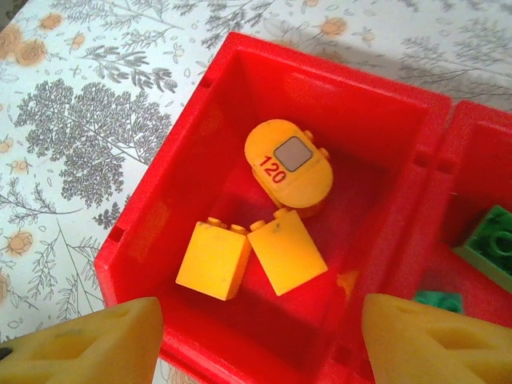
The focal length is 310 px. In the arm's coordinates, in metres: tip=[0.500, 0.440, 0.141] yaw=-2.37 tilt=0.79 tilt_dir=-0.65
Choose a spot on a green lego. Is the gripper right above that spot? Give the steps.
Green lego: at (486, 250)
Where the gripper would land: (287, 305)
Offset right in the picture ≈ 0.115 m
Offset up in the picture ≈ 0.028 m
Picture right, in the arm's axes = (cos(yaw), sin(yaw)) = (cos(-2.37), sin(-2.37)) = (-0.717, -0.697)
Picture up, in the arm's axes = (-sin(yaw), cos(yaw)) = (0.697, -0.717)
Move = offset right × picture right + offset up × picture up = 0.115 × (-0.717, -0.697) + 0.028 × (0.697, -0.717) = (-0.063, -0.100) m
Goal = tip + move = (0.500, 0.440) + (-0.063, -0.100) = (0.437, 0.340) m
Distance to move = √((-0.063)² + (-0.100)²) = 0.118 m
Lined up (within 0.02 m)? 0.118 ≥ 0.02, so no
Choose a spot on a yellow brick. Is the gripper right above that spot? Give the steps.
Yellow brick: at (212, 268)
Where the gripper would land: (287, 305)
Offset right in the picture ≈ -0.040 m
Offset up in the picture ≈ 0.021 m
Picture right, in the arm's axes = (cos(yaw), sin(yaw)) = (cos(-2.37), sin(-2.37)) = (-0.717, -0.697)
Picture up, in the arm's axes = (-sin(yaw), cos(yaw)) = (0.697, -0.717)
Move = offset right × picture right + offset up × picture up = -0.040 × (-0.717, -0.697) + 0.021 × (0.697, -0.717) = (0.043, 0.013) m
Goal = tip + move = (0.500, 0.440) + (0.043, 0.013) = (0.543, 0.453) m
Distance to move = √(0.043² + 0.013²) = 0.045 m
Lined up (within 0.02 m)? 0.045 ≥ 0.02, so no
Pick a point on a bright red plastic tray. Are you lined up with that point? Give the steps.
Bright red plastic tray: at (401, 168)
Where the gripper would land: (287, 305)
Offset right in the picture ≈ 0.063 m
Offset up in the picture ≈ 0.062 m
Picture right, in the arm's axes = (cos(yaw), sin(yaw)) = (cos(-2.37), sin(-2.37)) = (-0.717, -0.697)
Picture up, in the arm's axes = (-sin(yaw), cos(yaw)) = (0.697, -0.717)
Move = offset right × picture right + offset up × picture up = 0.063 × (-0.717, -0.697) + 0.062 × (0.697, -0.717) = (-0.002, -0.088) m
Goal = tip + move = (0.500, 0.440) + (-0.002, -0.088) = (0.498, 0.352) m
Distance to move = √((-0.002)² + (-0.088)²) = 0.088 m
Lined up (within 0.02 m)? 0.088 ≥ 0.02, so no
